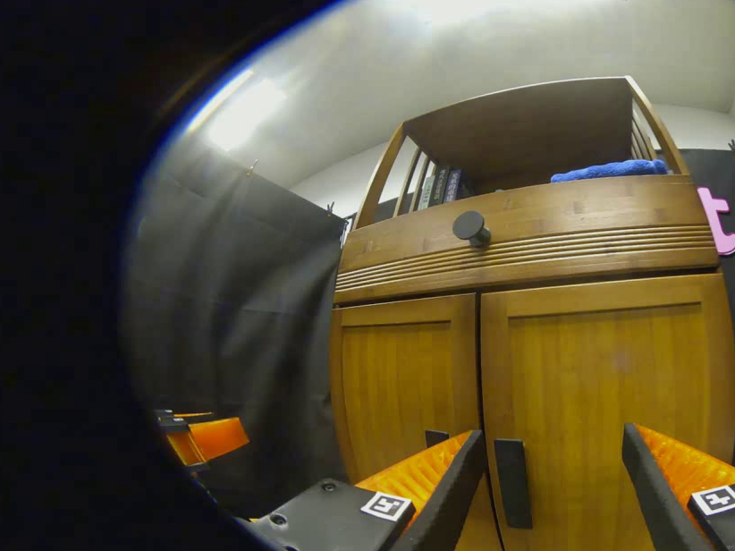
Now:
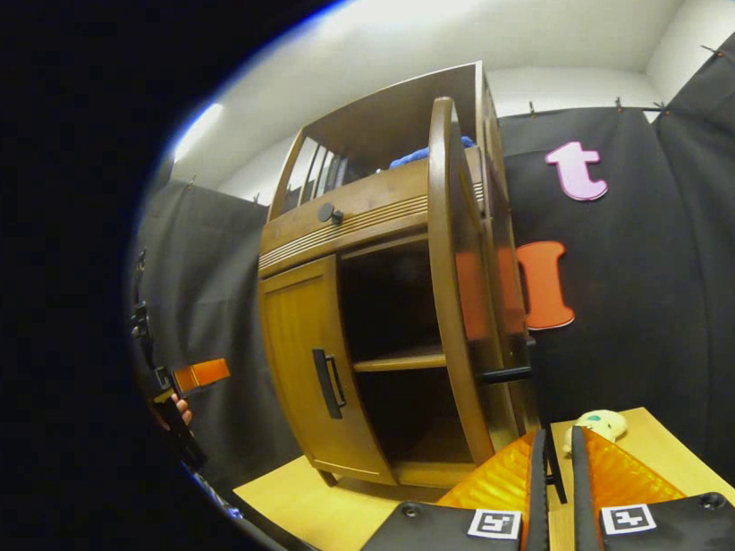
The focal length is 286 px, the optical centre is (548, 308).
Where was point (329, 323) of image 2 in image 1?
[455, 392]
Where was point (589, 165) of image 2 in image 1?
[720, 215]
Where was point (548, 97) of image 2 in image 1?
hidden
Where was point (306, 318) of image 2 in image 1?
[410, 376]
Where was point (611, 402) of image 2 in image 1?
hidden
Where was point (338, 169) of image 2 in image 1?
[448, 180]
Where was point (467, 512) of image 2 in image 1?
on the gripper
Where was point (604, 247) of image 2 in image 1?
out of view
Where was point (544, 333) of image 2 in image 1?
hidden
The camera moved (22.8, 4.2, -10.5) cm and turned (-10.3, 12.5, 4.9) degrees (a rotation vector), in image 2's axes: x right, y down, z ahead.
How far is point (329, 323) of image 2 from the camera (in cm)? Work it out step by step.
In image 1: (455, 392)
Lens distortion: too large to triangulate
Estimated depth ≈ 40.4 cm
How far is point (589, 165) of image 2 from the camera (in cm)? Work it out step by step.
In image 1: (720, 215)
Lens distortion: too large to triangulate
Estimated depth ≈ 97.0 cm
